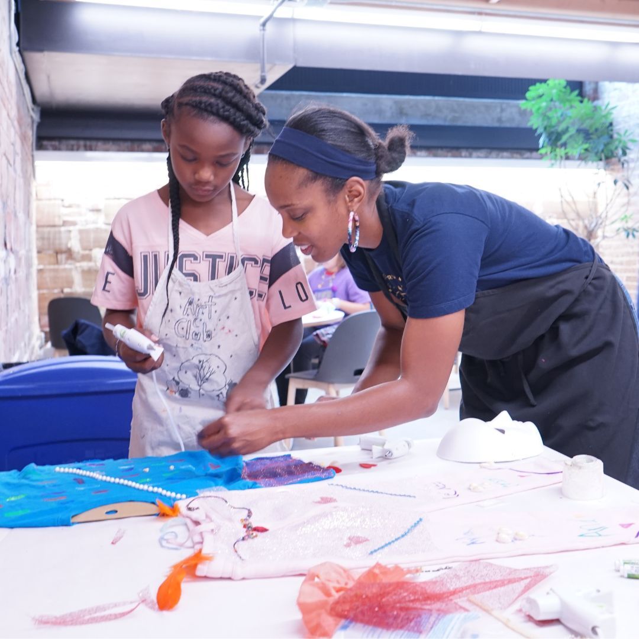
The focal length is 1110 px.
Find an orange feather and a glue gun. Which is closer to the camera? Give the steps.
Orange feather: at (176, 579), depth: about 149.6 cm
Glue gun: at (136, 341), depth: about 200.1 cm
Compare the depths: 149.6 < 200.1
Closer to the camera: orange feather
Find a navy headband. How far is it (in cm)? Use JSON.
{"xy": [319, 156], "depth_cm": 191.6}
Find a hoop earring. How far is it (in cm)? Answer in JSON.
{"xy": [351, 221], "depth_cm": 199.3}
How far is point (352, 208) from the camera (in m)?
1.99
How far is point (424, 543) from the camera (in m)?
1.60
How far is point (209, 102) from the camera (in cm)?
203.0
